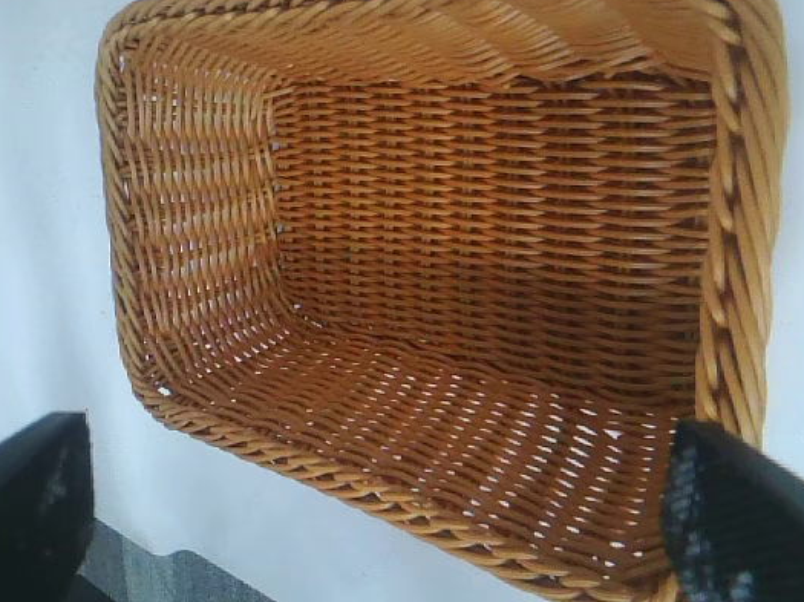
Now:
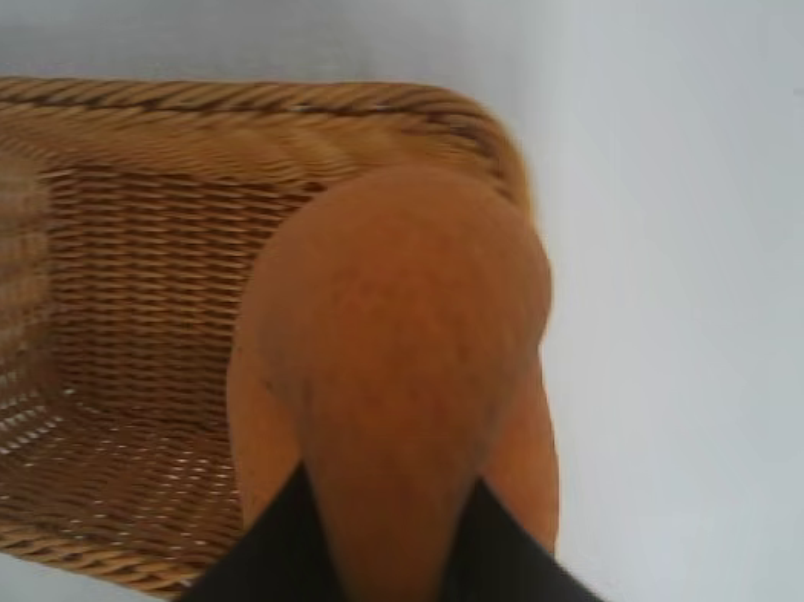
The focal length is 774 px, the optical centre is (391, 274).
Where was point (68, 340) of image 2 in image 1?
[293, 258]
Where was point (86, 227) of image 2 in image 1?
[305, 145]
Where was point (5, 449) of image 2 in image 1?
[239, 358]
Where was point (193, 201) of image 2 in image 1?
[402, 110]
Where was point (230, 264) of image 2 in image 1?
[437, 175]
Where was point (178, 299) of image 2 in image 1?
[388, 214]
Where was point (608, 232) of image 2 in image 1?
out of view
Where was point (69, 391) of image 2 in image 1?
[296, 306]
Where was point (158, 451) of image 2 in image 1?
[370, 365]
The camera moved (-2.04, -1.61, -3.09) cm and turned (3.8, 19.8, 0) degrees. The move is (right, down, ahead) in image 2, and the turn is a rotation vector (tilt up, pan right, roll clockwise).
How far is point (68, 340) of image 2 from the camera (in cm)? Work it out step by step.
Match in image 1: (293, 258)
Lens distortion: small
Without the rotation = (293, 258) rotated by (-3.8, -19.8, 0) degrees = (-4, 311)
Shift in x = -4 − 68 = -72 px
Pixels from centre = -4 − 391 = -395 px
Depth = (focal length × move right − pixels from centre × move ahead) / shift = (774 × (-2.04) − (-395) × (-3.09)) / (-72) = (-1578.96 − 1220.55) / (-72) = -2799.51 / (-72) = 38.9 cm
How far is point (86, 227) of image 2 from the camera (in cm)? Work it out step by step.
Match in image 1: (305, 145)
Lens distortion: small
Without the rotation = (305, 145) rotated by (-3.8, -19.8, 0) degrees = (13, 187)
Shift in x = 13 − 86 = -73 px
Pixels from centre = 13 − 391 = -378 px
Depth = (focal length × move right − pixels from centre × move ahead) / shift = (774 × (-2.04) − (-378) × (-3.09)) / (-73) = (-1578.96 − 1168.02) / (-73) = -2746.98 / (-73) = 37.6 cm
